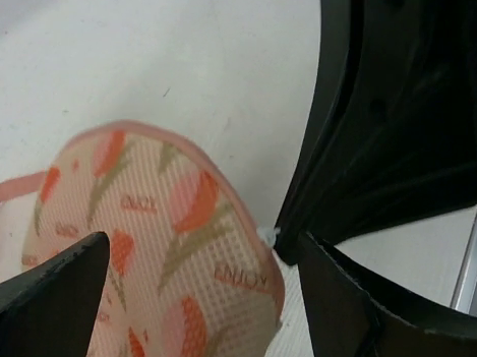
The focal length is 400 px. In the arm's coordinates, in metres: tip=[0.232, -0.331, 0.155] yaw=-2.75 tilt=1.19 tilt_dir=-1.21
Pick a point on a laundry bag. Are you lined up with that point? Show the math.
Laundry bag: pixel (163, 249)
Where the gripper would land if lowered vertically: (207, 242)
Error right in the image: about -0.018 m
Error up in the image: about -0.001 m
Image right, in the arm's axes = (cos(yaw), sin(yaw)) = (cos(-2.75), sin(-2.75)) = (-0.924, -0.382)
Image up, in the arm's axes = (-sin(yaw), cos(yaw)) = (0.382, -0.924)
Move = error right * image right + error up * image up = -0.018 * (-0.924, -0.382) + (-0.001) * (0.382, -0.924) = (0.016, 0.008) m
Goal = tip + move = (0.232, -0.331) + (0.016, 0.008) = (0.248, -0.323) m
Distance to move = sqrt(0.016^2 + 0.008^2) = 0.018 m
Lined up (within 0.02 m)? 0.018 < 0.02, so yes
